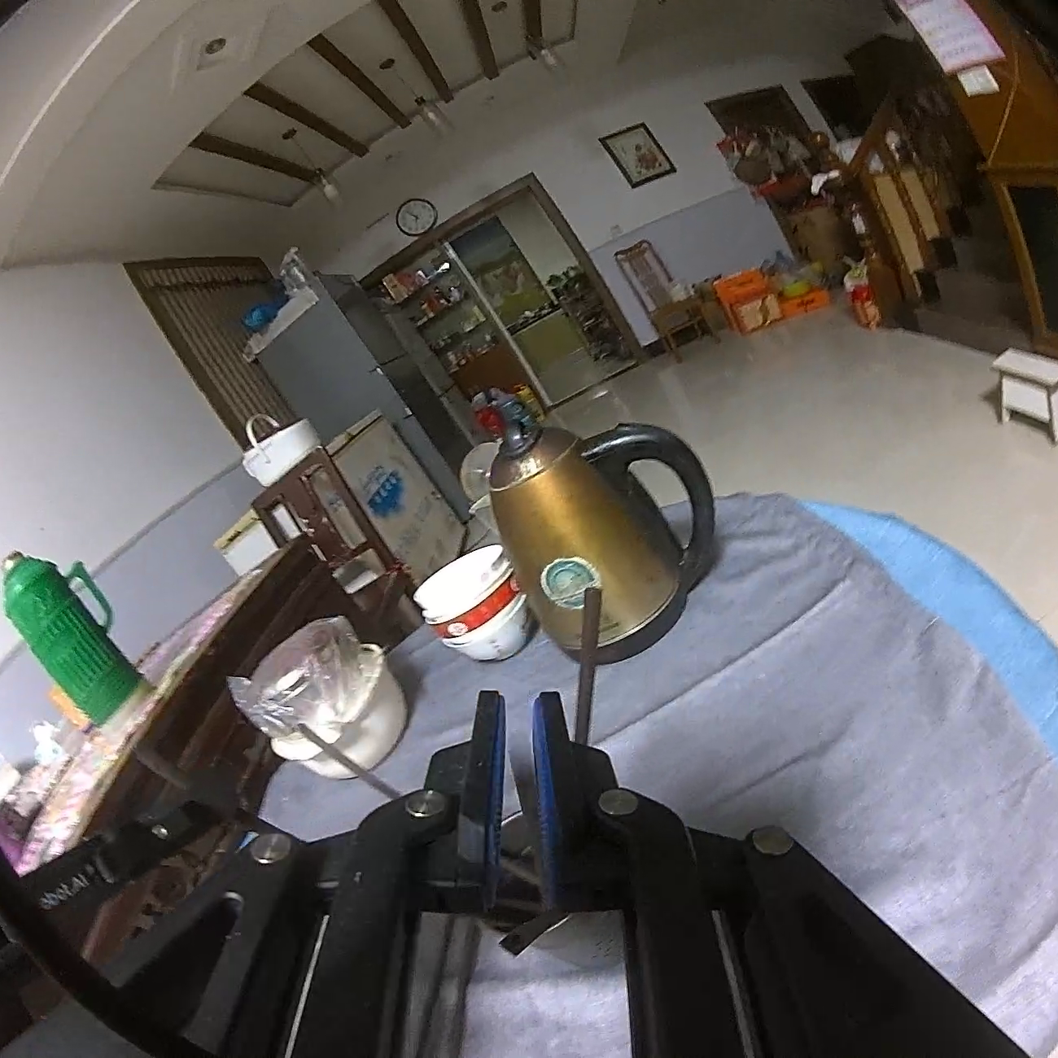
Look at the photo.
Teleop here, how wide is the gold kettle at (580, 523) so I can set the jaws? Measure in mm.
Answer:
About 203 millimetres
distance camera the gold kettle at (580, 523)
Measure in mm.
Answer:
About 423 millimetres
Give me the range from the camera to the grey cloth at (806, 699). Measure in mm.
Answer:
About 315 millimetres
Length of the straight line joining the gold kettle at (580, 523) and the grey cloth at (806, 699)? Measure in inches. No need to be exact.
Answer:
About 9 inches
